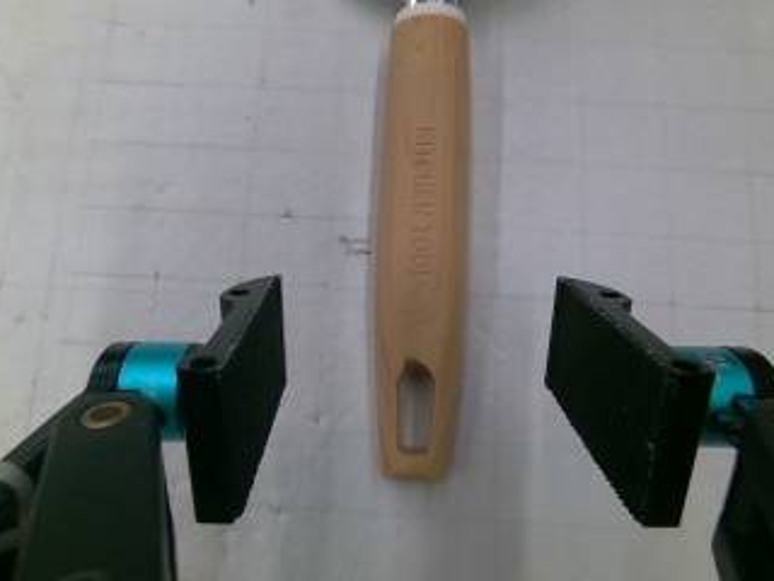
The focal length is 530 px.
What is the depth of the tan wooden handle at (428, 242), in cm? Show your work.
True span: about 2.2 cm
Opposite edges: (378, 242), (465, 242)
Span in pixels = 465 - 378 = 87 px
Depth = focal length * true span / span in pixels = 530 * 2.2 / 87 = 13.4 cm
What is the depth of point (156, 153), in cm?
15.3
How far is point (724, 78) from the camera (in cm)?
15.5
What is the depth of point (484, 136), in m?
0.153
